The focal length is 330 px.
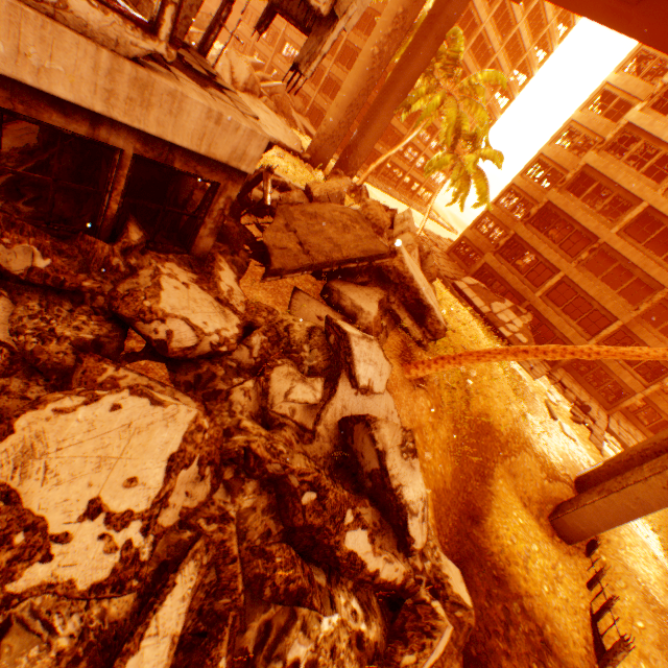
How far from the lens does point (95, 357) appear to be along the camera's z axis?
14.6 ft

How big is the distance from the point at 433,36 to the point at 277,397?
79.6 feet

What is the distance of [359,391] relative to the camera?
6.57 metres

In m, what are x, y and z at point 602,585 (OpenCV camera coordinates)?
(10.56, 9.86, 13.12)

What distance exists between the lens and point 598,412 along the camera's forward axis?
82.8 feet

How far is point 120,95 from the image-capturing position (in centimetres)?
404

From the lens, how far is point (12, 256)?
13.0ft

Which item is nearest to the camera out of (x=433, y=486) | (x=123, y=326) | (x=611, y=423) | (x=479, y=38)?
(x=123, y=326)

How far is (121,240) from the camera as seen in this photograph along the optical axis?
511 centimetres

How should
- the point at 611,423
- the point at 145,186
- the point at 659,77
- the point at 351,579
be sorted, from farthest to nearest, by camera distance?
the point at 659,77 > the point at 611,423 > the point at 145,186 > the point at 351,579

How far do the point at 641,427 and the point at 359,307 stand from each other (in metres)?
34.9

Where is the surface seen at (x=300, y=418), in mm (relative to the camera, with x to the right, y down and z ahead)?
(-580, 1438, 5715)

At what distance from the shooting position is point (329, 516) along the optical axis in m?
3.78

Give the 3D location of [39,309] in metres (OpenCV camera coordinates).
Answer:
(-3.67, -0.30, 4.15)

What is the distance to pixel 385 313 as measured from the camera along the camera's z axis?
34.3ft

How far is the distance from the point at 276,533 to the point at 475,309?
23.8m

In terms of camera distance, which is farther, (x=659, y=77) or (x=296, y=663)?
(x=659, y=77)

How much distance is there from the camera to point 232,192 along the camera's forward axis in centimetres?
600

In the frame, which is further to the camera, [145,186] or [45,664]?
[145,186]

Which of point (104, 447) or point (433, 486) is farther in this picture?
point (433, 486)

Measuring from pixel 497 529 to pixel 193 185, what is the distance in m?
14.3

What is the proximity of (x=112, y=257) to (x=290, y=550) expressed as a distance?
464 centimetres

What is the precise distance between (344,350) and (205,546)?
158 inches
